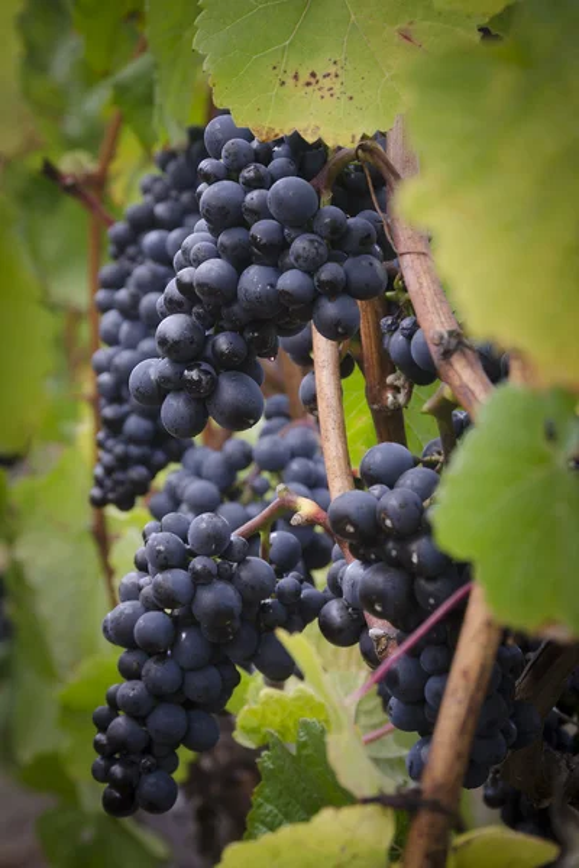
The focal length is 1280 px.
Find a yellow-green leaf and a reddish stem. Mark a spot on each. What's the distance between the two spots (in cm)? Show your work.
Yellow-green leaf: at (322, 842), depth ≈ 33.6 cm
Reddish stem: at (411, 641), depth ≈ 33.7 cm
Offset across the image ≈ 5.8 cm
Depth offset = 33.7 - 33.6 = 0.1 cm
Straight-line distance = √(offset across the image² + depth offset²) = √(5.8² + 0.1²) = 5.8 cm
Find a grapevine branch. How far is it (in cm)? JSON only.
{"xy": [337, 441], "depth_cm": 40.7}
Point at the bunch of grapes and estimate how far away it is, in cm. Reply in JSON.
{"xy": [206, 606], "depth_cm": 38.3}
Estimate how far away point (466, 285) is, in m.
0.293
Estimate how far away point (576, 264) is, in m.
0.293
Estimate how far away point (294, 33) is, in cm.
41.6
